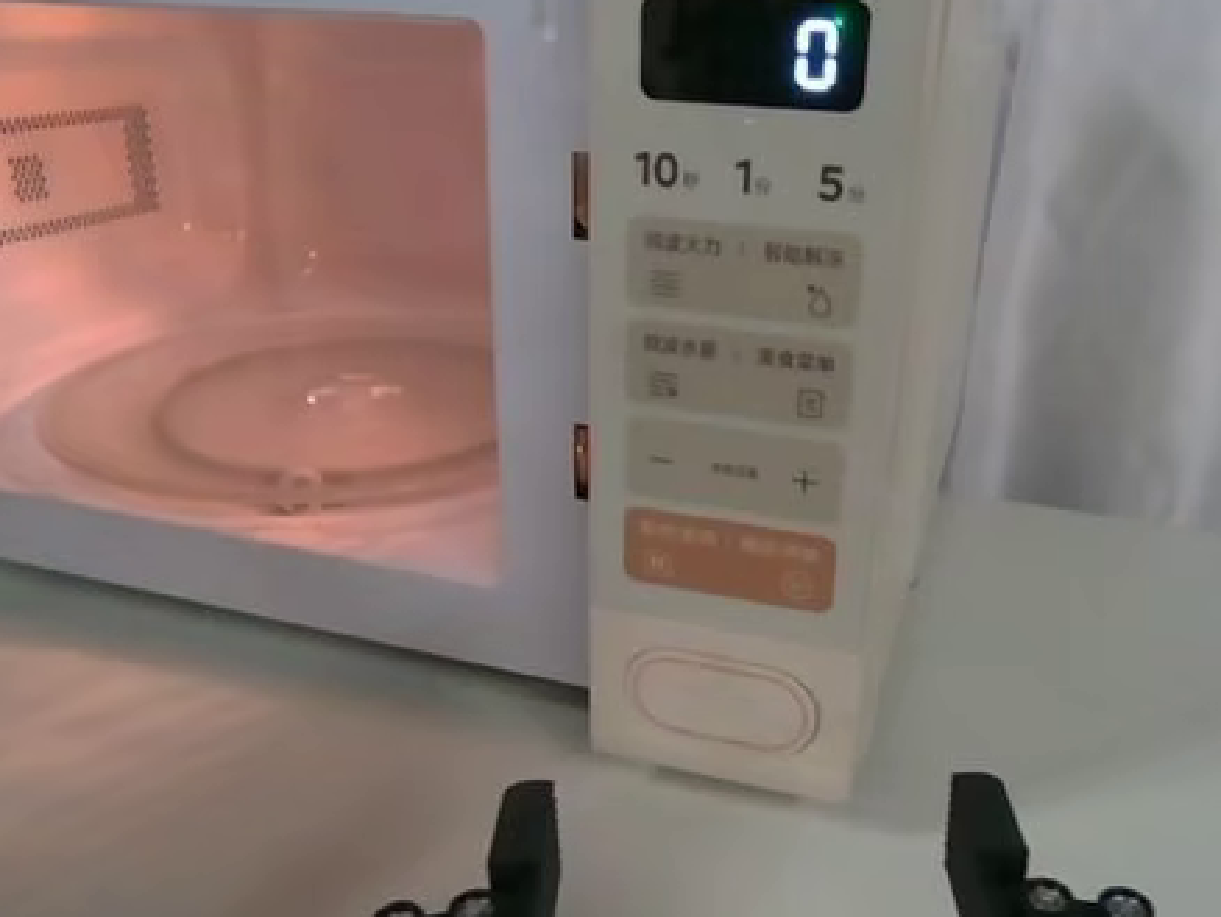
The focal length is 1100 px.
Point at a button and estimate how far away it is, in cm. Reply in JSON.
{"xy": [709, 703], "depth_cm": 31.7}
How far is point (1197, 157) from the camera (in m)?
0.539
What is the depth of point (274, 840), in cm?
31.5
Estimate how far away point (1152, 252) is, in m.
0.560
